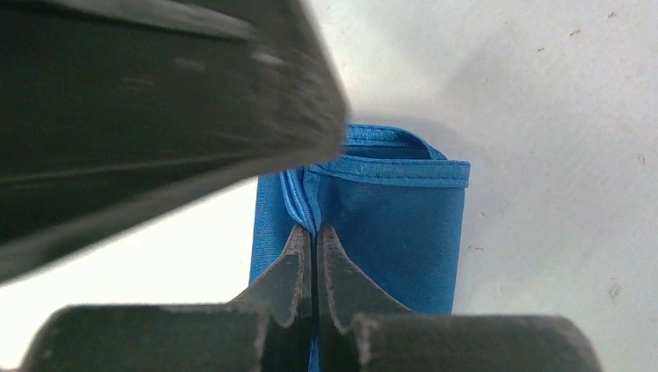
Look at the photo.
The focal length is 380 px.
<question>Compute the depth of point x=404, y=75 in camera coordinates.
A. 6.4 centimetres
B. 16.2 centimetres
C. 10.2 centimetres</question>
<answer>B</answer>
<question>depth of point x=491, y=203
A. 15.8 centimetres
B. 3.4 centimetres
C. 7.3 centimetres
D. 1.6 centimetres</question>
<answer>A</answer>
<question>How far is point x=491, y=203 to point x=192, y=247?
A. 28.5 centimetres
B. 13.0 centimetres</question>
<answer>B</answer>
